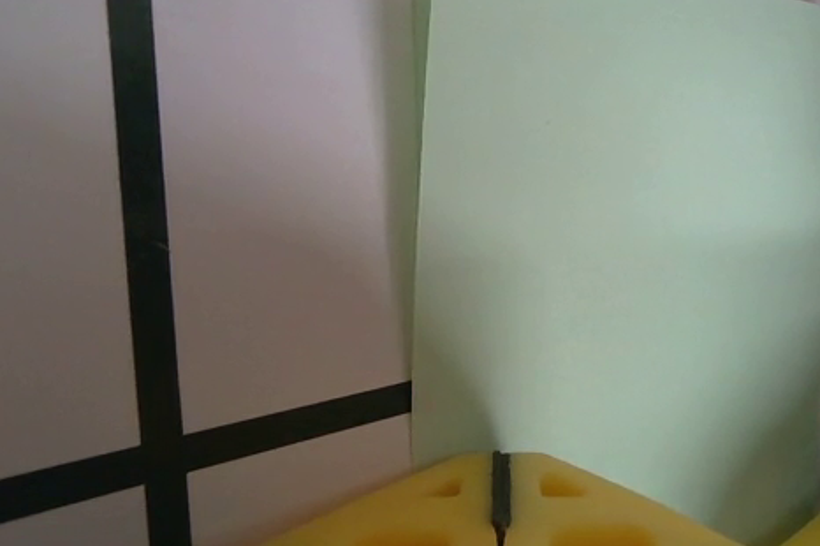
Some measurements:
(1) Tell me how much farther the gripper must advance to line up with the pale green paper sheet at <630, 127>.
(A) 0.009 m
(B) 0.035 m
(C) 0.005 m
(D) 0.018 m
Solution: B
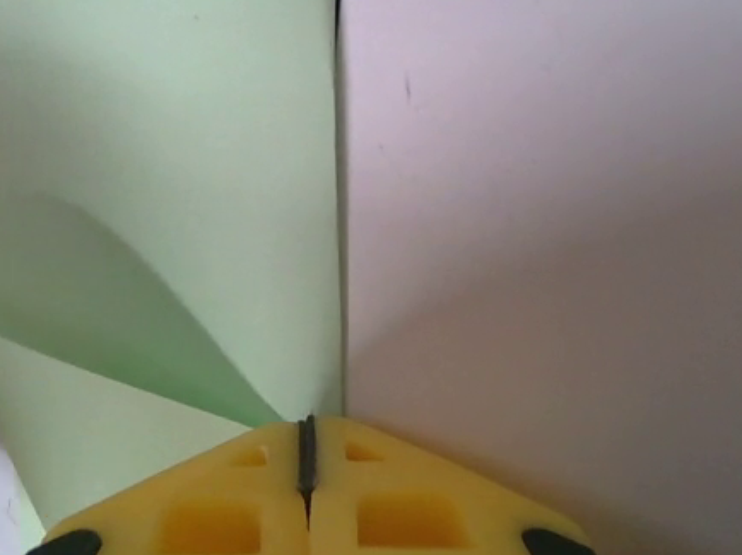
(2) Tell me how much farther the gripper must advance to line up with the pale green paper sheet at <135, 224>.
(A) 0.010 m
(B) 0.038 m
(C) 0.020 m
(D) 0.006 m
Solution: B
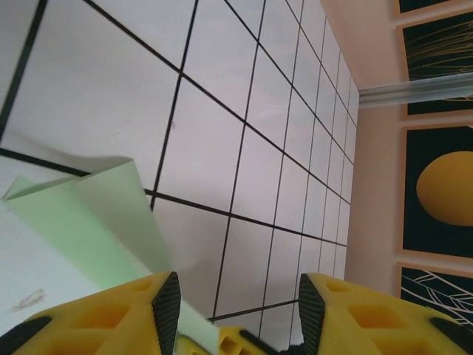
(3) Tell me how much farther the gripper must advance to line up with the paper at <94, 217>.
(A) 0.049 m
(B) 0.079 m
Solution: B
